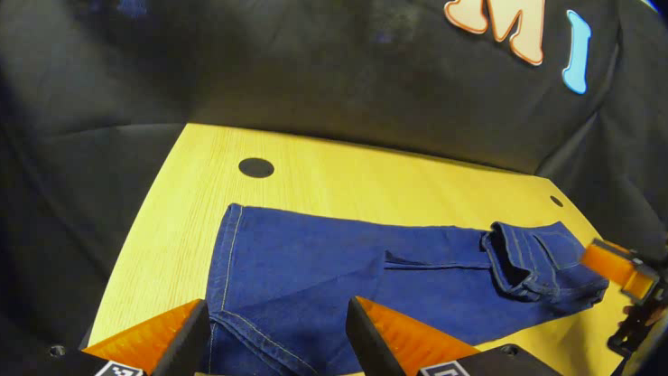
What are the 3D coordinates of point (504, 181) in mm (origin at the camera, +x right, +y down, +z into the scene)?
(465, -20, 687)

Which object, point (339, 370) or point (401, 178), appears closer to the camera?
point (339, 370)

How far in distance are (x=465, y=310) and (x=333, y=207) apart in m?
0.238

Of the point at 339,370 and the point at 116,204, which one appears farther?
the point at 116,204

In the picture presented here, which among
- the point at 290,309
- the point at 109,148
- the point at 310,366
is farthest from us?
the point at 109,148

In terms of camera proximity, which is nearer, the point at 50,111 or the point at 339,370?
the point at 339,370

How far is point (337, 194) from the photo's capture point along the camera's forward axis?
439mm

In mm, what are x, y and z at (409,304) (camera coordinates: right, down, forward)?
(84, 136, 276)

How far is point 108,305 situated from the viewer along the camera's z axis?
17.5cm

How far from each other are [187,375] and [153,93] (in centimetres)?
50.4

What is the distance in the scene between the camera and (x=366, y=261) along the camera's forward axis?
32.0 centimetres

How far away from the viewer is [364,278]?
294mm

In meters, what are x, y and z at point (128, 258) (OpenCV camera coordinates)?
(-0.202, 0.082, 0.228)

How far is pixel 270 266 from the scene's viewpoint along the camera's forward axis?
27.7cm

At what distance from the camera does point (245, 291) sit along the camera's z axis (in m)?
0.240

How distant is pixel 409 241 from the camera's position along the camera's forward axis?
0.375 meters

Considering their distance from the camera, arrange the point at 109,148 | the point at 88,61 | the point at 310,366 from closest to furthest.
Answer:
the point at 310,366
the point at 88,61
the point at 109,148

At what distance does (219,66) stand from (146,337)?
461 millimetres

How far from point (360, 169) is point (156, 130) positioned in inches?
15.63

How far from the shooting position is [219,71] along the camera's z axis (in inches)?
16.58

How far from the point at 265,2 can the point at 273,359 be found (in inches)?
19.80

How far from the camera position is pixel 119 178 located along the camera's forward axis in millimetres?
495

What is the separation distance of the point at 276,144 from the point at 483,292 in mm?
440
